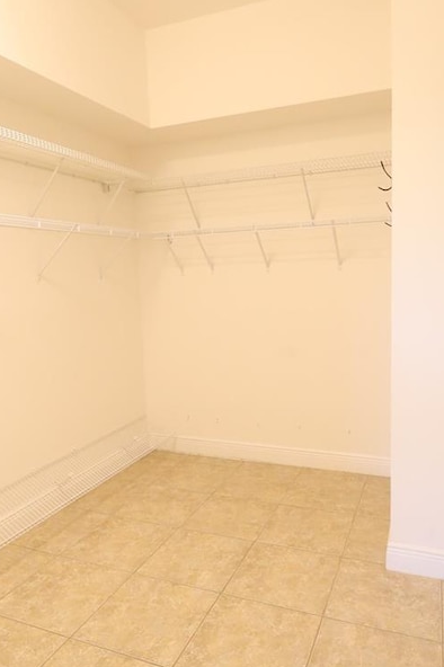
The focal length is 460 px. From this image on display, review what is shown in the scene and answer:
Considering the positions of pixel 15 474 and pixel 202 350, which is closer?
pixel 15 474

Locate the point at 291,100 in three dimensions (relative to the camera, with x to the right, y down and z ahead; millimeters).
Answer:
(380, -1265, 2426)

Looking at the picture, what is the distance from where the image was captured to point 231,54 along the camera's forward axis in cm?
254

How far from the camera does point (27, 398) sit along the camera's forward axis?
257cm

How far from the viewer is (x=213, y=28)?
2584 mm

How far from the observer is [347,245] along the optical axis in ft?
9.09

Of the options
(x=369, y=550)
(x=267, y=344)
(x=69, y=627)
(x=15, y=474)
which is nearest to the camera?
(x=69, y=627)

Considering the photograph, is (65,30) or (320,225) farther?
(320,225)

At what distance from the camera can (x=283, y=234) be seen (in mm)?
2925

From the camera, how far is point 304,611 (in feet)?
5.82

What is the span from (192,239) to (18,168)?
3.79ft

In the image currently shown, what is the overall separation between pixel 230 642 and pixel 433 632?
725 millimetres

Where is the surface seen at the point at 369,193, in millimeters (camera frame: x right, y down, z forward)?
(886, -845, 2676)

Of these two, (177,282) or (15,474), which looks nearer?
(15,474)

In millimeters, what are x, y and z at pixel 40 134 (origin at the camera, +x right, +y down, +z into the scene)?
(-1010, -1115, 2567)

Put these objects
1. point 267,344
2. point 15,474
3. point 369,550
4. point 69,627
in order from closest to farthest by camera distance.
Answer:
point 69,627
point 369,550
point 15,474
point 267,344

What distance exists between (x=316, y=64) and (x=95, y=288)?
186 cm

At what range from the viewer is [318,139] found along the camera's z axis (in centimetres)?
276

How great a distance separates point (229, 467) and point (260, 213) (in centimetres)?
172

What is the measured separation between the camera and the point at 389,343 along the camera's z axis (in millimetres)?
2780

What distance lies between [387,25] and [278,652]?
9.20ft

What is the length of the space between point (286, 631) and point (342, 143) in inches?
99.0

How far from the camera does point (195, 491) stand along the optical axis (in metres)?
2.80
